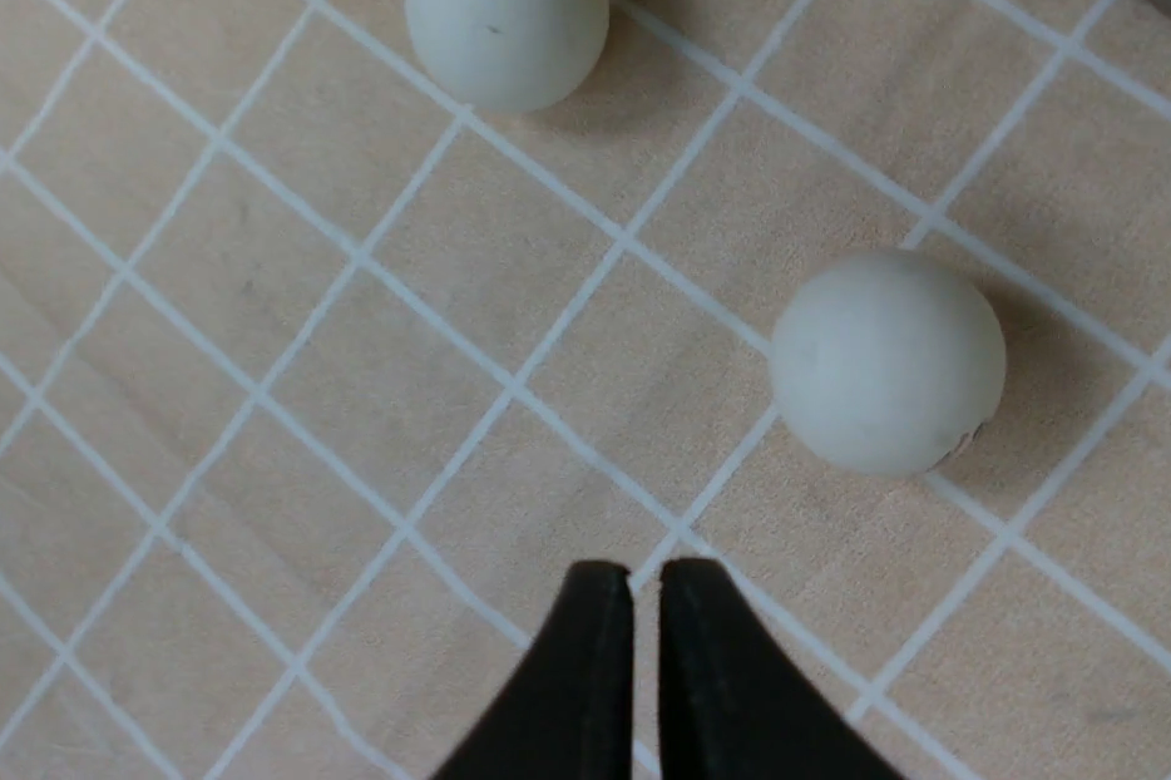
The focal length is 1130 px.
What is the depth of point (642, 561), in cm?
23.1
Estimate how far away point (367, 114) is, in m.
0.258
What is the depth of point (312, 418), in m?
0.255
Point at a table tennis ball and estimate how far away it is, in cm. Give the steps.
Position in the image: (888, 358)
Opposite edges: (808, 448), (964, 278)
Apparent size = √((964 - 808)² + (448 - 278)²) = 231 px
True size ≈ 3.8 cm
Distance from the camera = focal length × true size / apparent size = 1130 × 3.8 / 231 = 18.6 cm
